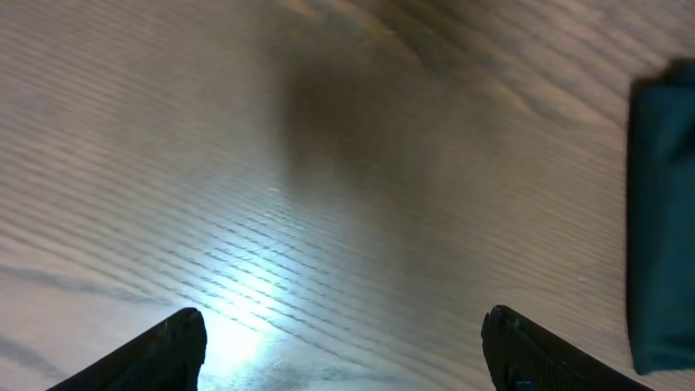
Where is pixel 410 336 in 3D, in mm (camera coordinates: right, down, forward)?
(39, 88, 225)

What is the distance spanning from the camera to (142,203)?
20.2 centimetres

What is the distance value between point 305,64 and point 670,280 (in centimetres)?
26.3

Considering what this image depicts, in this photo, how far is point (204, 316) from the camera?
21.2cm

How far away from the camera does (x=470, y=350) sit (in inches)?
9.06

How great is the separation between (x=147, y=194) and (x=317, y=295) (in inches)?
4.44

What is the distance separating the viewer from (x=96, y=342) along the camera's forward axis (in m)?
0.21

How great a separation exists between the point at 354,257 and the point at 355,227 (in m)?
0.02

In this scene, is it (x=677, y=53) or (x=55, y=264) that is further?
(x=677, y=53)

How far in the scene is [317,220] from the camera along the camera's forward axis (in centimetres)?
21.3

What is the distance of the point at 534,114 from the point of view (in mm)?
218

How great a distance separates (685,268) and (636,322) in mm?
45

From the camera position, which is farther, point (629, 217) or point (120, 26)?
point (629, 217)

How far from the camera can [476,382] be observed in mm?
233

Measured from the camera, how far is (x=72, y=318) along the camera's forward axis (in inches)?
8.08

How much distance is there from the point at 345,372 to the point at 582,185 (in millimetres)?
187

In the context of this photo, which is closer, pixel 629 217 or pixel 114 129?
pixel 114 129

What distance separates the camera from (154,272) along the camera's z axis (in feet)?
0.68

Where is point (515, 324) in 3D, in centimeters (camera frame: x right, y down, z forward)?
(3.7, 2.9, 8.0)

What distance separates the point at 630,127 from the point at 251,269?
9.74 inches

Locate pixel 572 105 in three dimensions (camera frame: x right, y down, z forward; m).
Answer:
(0.136, -0.054, 0.220)
